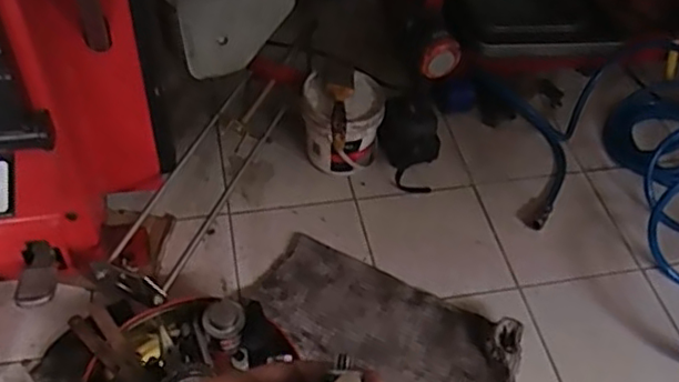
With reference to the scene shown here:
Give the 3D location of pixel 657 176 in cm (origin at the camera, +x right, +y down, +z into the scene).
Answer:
(51.9, -2.4, 110.9)

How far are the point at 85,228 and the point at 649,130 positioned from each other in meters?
0.930

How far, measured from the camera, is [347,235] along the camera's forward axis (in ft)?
3.369

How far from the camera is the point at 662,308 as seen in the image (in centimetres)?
97.4

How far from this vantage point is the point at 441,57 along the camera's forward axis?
3.124ft

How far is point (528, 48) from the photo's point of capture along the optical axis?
1.111 metres

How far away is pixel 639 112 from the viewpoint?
1207 mm

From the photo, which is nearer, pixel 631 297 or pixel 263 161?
pixel 631 297

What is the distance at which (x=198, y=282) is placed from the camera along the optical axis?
97.1 cm

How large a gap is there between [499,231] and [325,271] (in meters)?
0.284

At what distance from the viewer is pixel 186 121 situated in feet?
3.906

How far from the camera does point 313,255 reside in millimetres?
984

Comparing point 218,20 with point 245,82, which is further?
point 245,82

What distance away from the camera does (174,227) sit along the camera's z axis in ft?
3.325

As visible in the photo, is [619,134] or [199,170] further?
[619,134]

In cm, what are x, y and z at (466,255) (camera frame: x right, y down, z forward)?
(19.1, 9.8, 102.2)

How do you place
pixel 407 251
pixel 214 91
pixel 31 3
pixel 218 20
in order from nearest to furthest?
1. pixel 31 3
2. pixel 218 20
3. pixel 407 251
4. pixel 214 91

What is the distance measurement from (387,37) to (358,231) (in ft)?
1.449

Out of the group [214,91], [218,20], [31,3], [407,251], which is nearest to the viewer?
[31,3]

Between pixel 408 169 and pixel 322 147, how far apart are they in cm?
14.6

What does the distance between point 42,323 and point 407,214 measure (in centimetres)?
54.2

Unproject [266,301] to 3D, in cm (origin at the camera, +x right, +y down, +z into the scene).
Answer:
(-9.9, 15.1, 92.8)

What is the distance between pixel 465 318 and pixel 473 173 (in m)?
0.288
